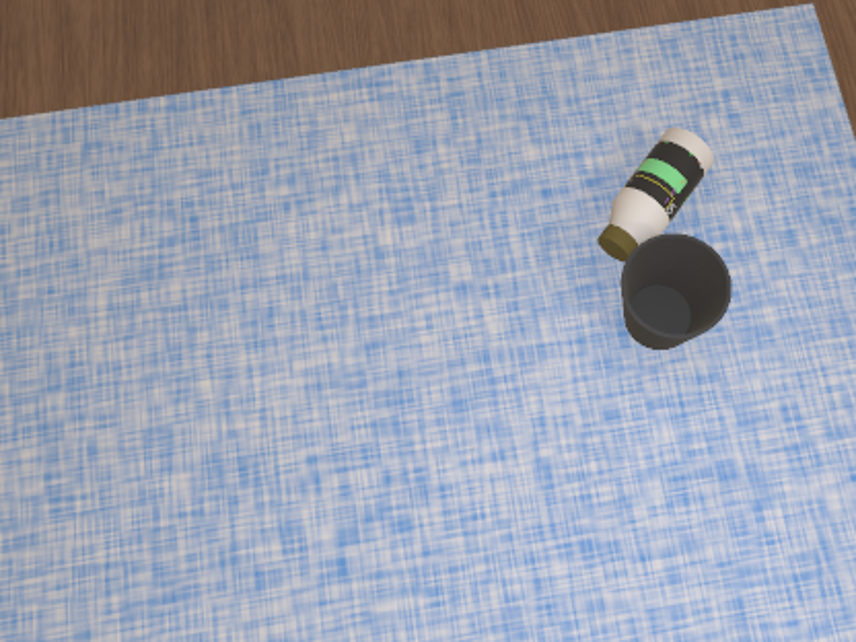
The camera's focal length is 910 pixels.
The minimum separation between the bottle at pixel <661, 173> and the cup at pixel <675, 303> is 15 mm.
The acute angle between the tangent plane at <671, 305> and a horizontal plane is 1 degree.
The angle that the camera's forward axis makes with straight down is 17 degrees.
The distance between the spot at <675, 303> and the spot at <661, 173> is 103 mm.
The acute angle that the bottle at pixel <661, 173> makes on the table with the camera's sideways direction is 52 degrees.
